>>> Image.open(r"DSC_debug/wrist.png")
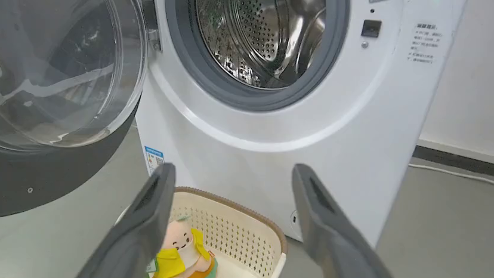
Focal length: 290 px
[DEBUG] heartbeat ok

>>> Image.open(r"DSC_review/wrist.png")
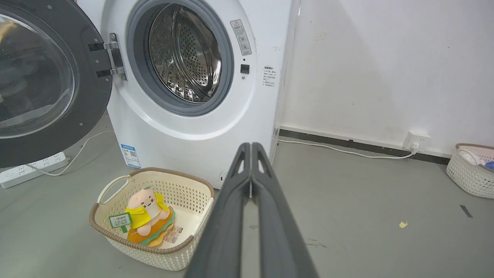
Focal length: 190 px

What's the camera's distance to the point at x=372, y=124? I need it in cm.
97.1cm.

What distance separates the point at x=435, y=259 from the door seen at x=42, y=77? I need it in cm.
121.5cm.

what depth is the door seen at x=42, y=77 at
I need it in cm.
44.2cm.

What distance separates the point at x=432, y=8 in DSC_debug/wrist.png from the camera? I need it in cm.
36.1cm.

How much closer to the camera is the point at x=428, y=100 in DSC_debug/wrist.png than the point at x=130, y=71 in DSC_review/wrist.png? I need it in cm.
18.8cm.

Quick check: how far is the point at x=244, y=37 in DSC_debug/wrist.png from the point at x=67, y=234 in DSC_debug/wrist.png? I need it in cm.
72.3cm.

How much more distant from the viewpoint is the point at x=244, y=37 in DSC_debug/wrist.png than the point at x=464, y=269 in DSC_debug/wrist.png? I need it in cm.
24.0cm.

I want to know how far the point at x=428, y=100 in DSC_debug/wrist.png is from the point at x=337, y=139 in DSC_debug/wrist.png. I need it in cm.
13.8cm.

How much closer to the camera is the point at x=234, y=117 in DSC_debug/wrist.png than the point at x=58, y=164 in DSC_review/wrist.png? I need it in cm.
21.8cm.

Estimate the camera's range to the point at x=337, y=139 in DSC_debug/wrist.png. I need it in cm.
49.4cm.

